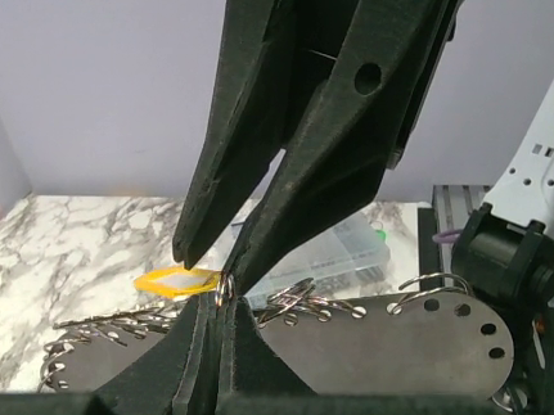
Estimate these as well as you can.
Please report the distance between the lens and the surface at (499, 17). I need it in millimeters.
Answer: 668 millimeters
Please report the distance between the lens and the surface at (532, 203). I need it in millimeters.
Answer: 450 millimeters
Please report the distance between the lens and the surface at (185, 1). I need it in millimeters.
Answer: 728 millimeters
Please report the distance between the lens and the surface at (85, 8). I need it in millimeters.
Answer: 758 millimeters
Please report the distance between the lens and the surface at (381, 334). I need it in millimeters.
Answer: 149 millimeters
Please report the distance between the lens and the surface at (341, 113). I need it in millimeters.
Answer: 156 millimeters
